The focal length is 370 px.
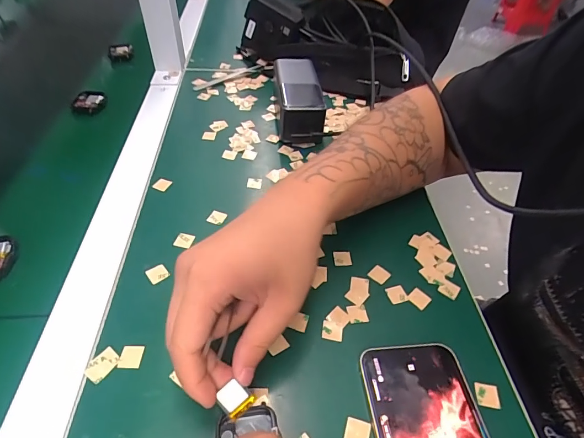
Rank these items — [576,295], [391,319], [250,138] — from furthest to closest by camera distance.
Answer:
[250,138]
[391,319]
[576,295]

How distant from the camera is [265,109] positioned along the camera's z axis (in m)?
0.506

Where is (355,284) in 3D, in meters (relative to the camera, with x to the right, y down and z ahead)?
(0.054, 0.056, 0.314)

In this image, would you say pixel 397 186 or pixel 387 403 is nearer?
pixel 387 403

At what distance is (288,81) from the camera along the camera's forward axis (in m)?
0.453

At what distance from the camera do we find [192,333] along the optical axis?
19.9 centimetres

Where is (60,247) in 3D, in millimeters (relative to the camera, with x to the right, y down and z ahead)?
(-565, 70, 901)

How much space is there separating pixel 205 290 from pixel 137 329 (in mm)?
109

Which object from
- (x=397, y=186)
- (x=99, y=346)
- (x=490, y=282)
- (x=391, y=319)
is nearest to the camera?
(x=99, y=346)

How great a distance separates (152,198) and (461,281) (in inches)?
11.98

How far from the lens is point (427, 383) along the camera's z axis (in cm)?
25.3

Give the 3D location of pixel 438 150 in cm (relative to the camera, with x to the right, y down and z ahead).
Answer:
(13.9, -6.5, 35.0)

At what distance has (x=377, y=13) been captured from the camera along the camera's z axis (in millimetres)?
621

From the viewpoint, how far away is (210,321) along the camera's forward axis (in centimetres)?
20.1

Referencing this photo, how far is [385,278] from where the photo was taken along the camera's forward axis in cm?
32.0

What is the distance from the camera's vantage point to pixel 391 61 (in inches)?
22.35

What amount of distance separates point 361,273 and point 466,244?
1265mm

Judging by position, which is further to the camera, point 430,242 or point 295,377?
point 430,242

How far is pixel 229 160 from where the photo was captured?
42.4 cm

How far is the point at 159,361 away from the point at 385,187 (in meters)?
0.225

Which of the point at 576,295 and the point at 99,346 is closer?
the point at 576,295
